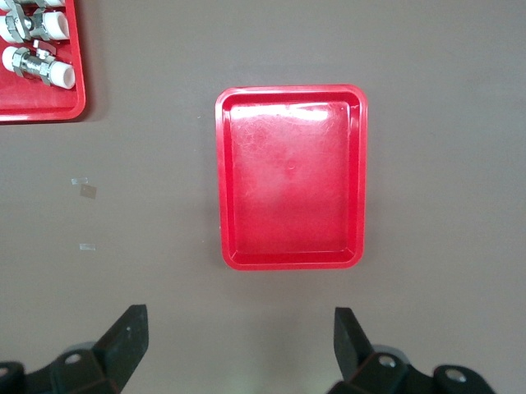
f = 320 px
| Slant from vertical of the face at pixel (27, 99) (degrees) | 90 degrees |
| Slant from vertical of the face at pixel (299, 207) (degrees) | 90 degrees |
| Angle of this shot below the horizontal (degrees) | 80 degrees |
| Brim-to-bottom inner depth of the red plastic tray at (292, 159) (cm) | 3 cm |
